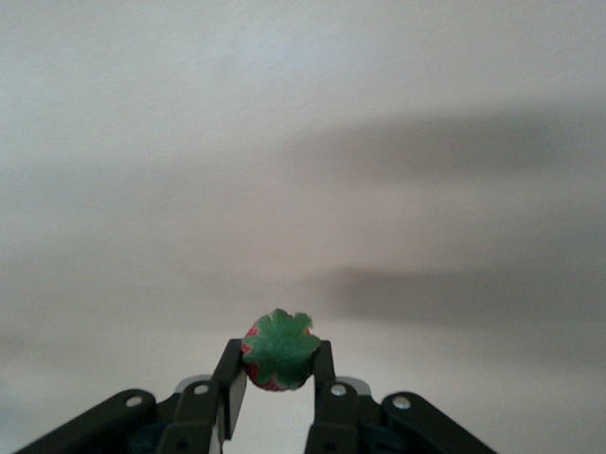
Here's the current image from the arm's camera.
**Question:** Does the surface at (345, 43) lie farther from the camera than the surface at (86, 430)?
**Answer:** Yep.

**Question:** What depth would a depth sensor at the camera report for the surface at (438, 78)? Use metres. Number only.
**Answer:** 0.166

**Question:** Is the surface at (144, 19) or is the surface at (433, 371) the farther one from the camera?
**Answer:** surface at (433, 371)

